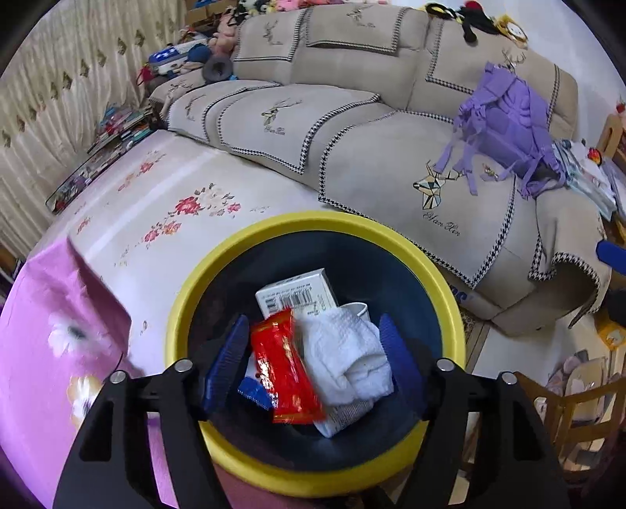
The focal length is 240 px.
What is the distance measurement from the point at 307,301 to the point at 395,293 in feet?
0.279

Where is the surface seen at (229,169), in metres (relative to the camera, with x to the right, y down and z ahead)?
(-0.388, -0.426, 1.060)

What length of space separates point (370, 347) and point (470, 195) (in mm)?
536

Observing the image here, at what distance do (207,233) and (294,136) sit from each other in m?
0.472

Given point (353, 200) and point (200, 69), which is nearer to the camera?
point (353, 200)

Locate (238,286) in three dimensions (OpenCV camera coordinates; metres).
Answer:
(-0.068, 0.026, 0.219)

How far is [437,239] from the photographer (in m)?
0.591

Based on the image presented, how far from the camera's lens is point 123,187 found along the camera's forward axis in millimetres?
1129

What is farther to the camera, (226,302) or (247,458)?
(226,302)

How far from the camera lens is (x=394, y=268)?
208 millimetres

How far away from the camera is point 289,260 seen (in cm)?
23.6

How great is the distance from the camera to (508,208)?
474 millimetres

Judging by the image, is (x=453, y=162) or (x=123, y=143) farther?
(x=123, y=143)

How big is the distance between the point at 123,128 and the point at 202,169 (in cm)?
130.7

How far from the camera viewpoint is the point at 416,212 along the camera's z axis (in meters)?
0.594

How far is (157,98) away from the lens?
4.014 ft

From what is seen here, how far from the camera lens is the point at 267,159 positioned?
935 mm
